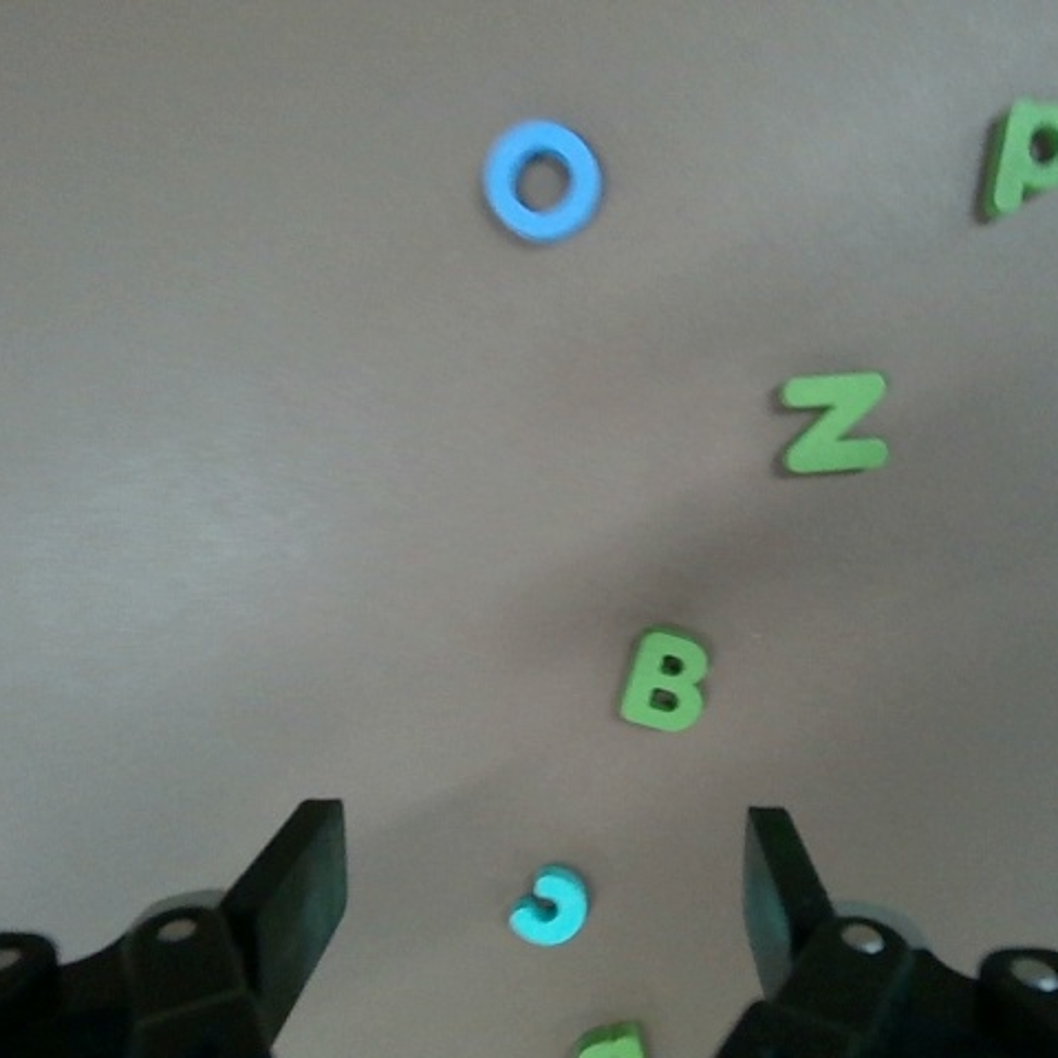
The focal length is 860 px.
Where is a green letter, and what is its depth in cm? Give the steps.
Pixel: (662, 699)
Opposite edges: (655, 728), (681, 635)
Size in the image = √((681 - 655)² + (728 - 635)²) = 97 px
True size ≈ 3.2 cm
Depth = focal length · true size / size in the image = 860 · 3.2 / 97 = 28.4 cm
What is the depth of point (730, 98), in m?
0.258
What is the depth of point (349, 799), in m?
0.286
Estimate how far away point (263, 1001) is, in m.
0.120
